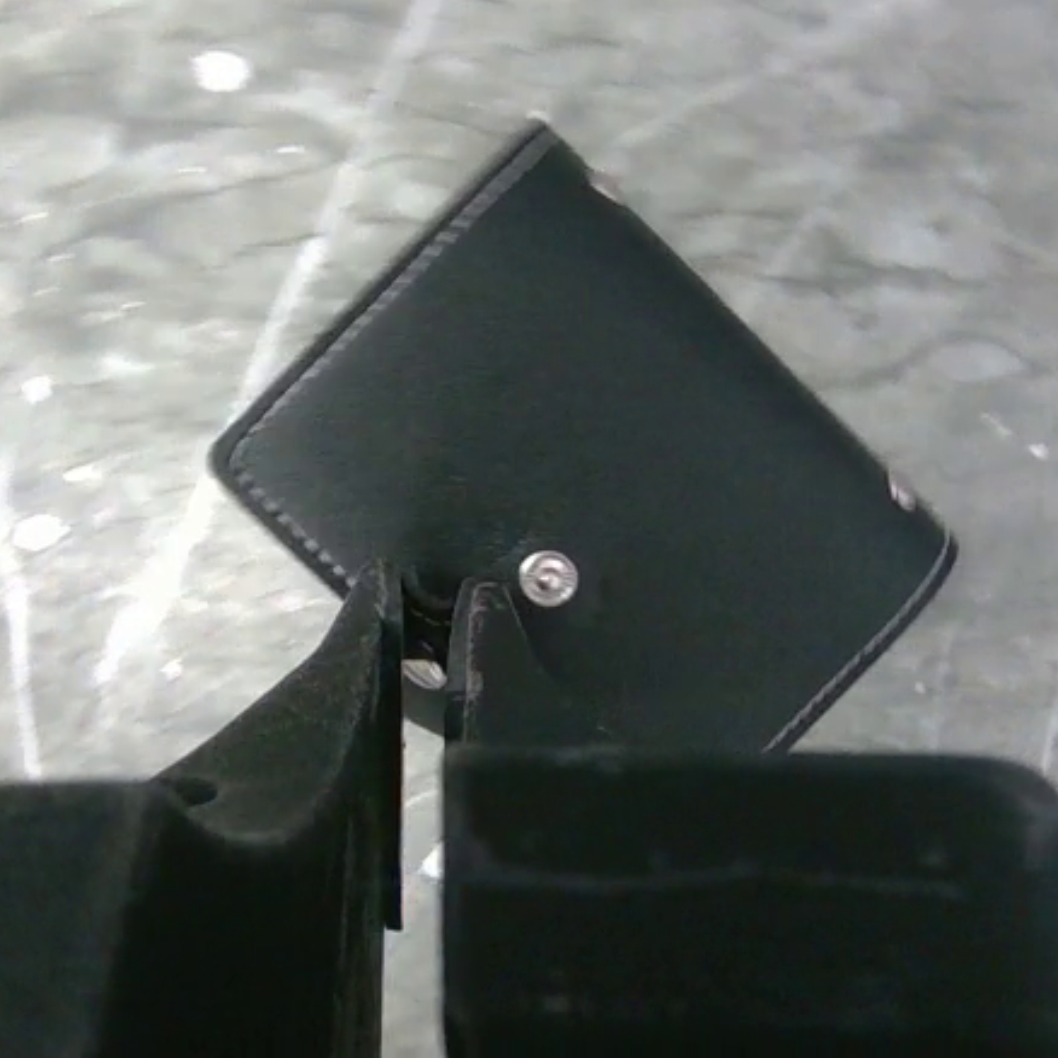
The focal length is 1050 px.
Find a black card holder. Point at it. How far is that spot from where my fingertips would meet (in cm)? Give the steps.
Where the fingertips would meet: at (447, 605), depth ≈ 14.9 cm
Black card holder: at (535, 407), depth ≈ 17.1 cm
Forward = object depth - fingertip depth = 17.1 - 14.9 = 2.2 cm
Right of the fingertips ≈ 1.3 cm
Down from the fingertips ≈ -2.9 cm
Distance = √(forward² + right² + down²) = √(2.2² + 1.3² + (-2.9)²) = 3.9 cm
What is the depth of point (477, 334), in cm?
17.1
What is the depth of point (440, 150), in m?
0.182
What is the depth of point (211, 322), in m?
0.193
